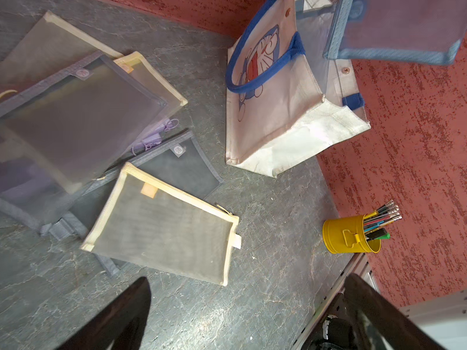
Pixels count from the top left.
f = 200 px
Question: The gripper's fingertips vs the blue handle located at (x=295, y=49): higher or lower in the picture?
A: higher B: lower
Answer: B

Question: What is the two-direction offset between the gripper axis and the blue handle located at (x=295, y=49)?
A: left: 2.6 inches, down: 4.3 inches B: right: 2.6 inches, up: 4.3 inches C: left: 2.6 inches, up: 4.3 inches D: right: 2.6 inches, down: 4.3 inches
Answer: B

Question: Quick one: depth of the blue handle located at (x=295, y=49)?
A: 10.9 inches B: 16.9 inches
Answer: A

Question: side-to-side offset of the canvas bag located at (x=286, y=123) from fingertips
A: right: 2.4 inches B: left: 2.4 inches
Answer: A

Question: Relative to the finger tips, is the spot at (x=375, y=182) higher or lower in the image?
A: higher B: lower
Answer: A

